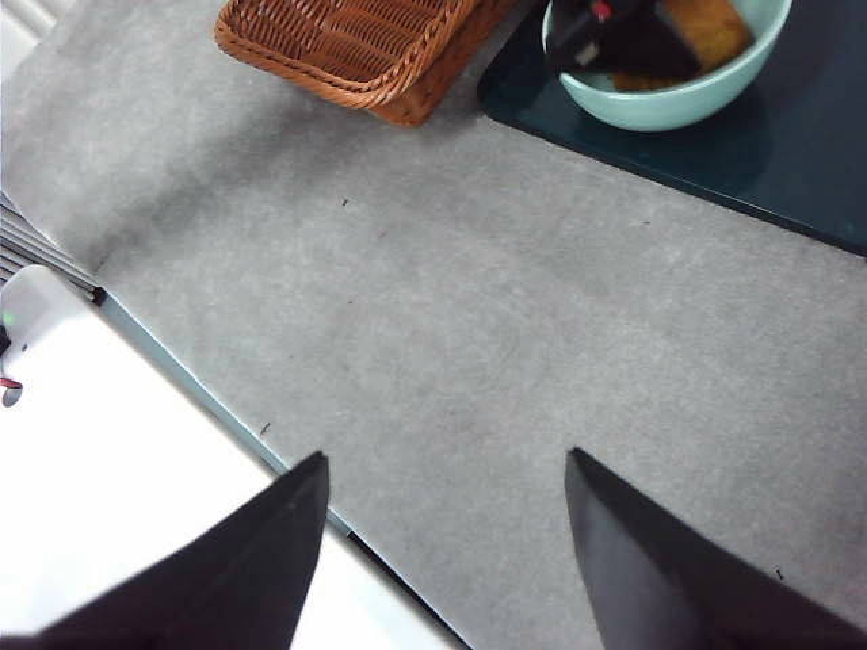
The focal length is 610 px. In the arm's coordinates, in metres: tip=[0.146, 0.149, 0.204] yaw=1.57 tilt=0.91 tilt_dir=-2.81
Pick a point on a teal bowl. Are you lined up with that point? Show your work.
Teal bowl: at (667, 109)
Going straight down, the gripper lands at: (600, 565)
Error right in the picture ≈ 0.063 m
Error up in the picture ≈ 0.199 m
Picture right, in the arm's axes = (cos(yaw), sin(yaw)) = (cos(1.57), sin(1.57)) = (0.001, 1.000)
Picture up, in the arm's axes = (-sin(yaw), cos(yaw)) = (-1.000, 0.001)
Move = error right × picture right + error up × picture up = 0.063 × (0.001, 1.000) + 0.199 × (-1.000, 0.001) = (-0.199, 0.063) m
New position = tip + move = (0.146, 0.149) + (-0.199, 0.063) = (-0.053, 0.212) m
Distance to move = √((-0.199)² + 0.063²) = 0.209 m
Lined up (within 0.02 m)? 0.209 ≥ 0.02, so no
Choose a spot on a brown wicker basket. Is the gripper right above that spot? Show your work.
Brown wicker basket: at (393, 77)
Going straight down, the gripper lands at: (600, 565)
Error right in the picture ≈ -0.077 m
Error up in the picture ≈ 0.256 m
Picture right, in the arm's axes = (cos(yaw), sin(yaw)) = (cos(1.57), sin(1.57)) = (0.001, 1.000)
Picture up, in the arm's axes = (-sin(yaw), cos(yaw)) = (-1.000, 0.001)
Move = error right × picture right + error up × picture up = -0.077 × (0.001, 1.000) + 0.256 × (-1.000, 0.001) = (-0.256, -0.077) m
New position = tip + move = (0.146, 0.149) + (-0.256, -0.077) = (-0.110, 0.072) m
Distance to move = √((-0.256)² + (-0.077)²) = 0.267 m
Lined up (within 0.02 m)? 0.267 ≥ 0.02, so no
